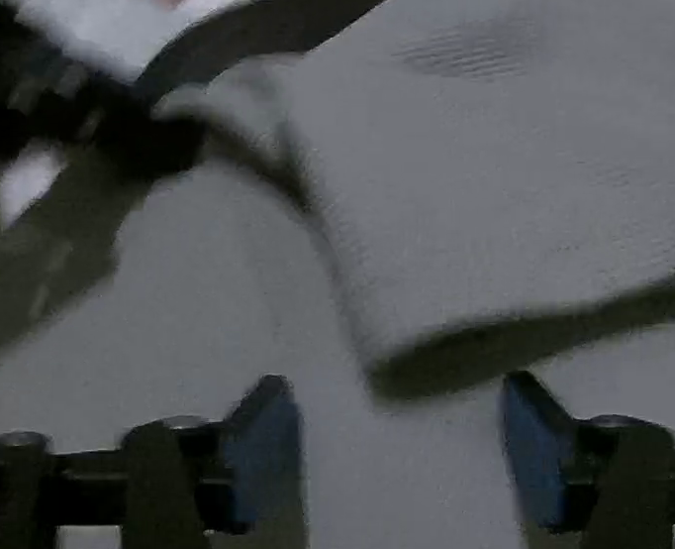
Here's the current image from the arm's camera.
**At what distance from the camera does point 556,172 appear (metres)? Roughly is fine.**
0.18 m.

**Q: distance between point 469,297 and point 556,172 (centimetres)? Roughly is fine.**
5 cm.

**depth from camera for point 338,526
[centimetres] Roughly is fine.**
15 cm.

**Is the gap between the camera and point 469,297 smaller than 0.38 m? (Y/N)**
Y.

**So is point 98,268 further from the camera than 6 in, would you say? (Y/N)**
Y.

